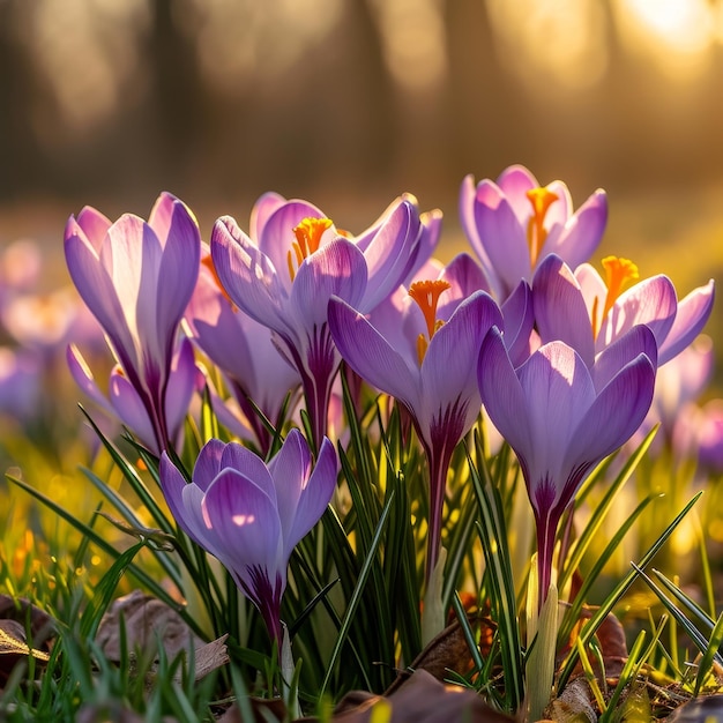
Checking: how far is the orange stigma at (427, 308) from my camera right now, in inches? approx. 14.2 inches
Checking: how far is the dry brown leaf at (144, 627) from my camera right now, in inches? approx. 17.4 inches
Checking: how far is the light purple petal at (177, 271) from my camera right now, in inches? approx. 14.8 inches
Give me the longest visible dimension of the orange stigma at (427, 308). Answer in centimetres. approx. 2.0 centimetres
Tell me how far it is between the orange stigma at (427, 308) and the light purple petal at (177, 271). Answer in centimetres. approx. 6.6 centimetres
